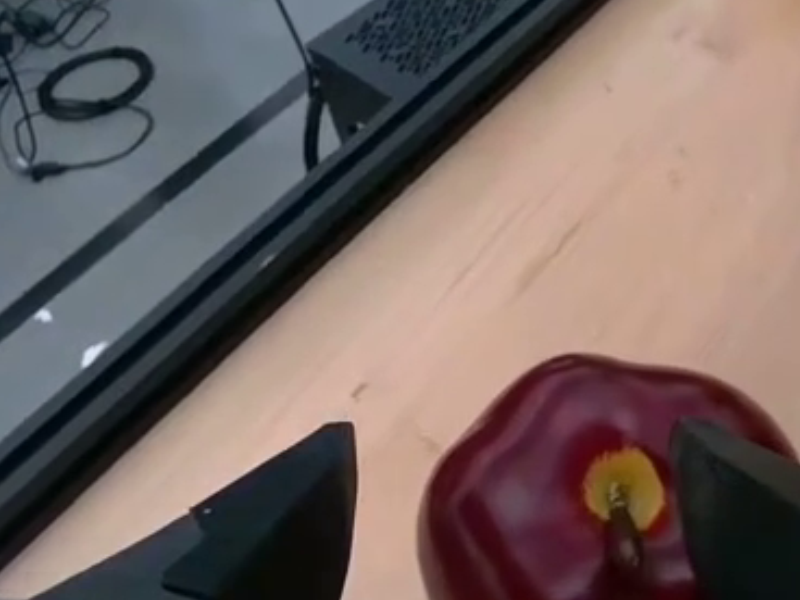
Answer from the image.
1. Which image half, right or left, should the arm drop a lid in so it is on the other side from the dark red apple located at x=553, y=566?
Left.
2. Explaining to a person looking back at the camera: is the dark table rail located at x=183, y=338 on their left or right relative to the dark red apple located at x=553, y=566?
Right.
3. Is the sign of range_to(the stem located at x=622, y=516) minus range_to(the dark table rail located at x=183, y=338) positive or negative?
Negative.
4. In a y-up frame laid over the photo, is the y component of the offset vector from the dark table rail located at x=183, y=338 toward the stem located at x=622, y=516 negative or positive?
Negative.
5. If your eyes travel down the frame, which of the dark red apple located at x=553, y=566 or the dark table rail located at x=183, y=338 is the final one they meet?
The dark red apple.
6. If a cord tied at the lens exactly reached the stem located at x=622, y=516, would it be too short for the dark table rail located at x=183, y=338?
Yes.
